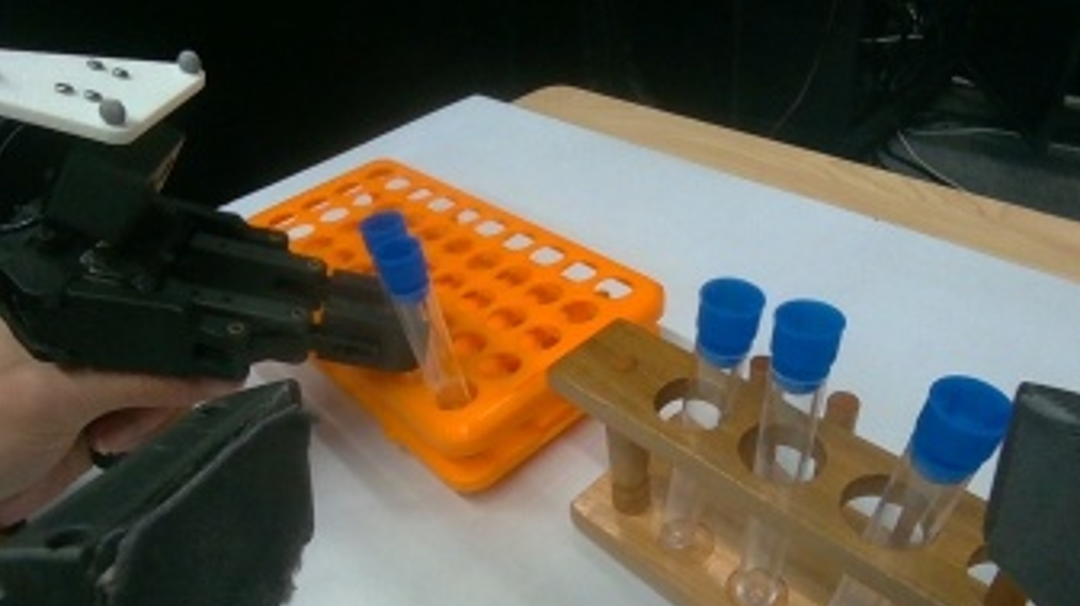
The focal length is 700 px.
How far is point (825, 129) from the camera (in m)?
1.58
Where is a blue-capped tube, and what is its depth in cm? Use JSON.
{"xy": [966, 412], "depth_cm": 13.7}
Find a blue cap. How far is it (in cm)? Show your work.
Pixel: (729, 296)
Opposite edges: (724, 367), (734, 281)
Size in pixels = sqrt((734 - 724)^2 + (367 - 281)^2) = 87 px
Physical size: about 2.2 cm
Distance from the camera = focal length * physical size / size in pixels = 700 * 2.2 / 87 = 17.7 cm
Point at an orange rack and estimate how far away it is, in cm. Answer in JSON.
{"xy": [533, 293], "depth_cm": 32.2}
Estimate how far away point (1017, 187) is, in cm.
159.7
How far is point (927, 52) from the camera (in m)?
1.76
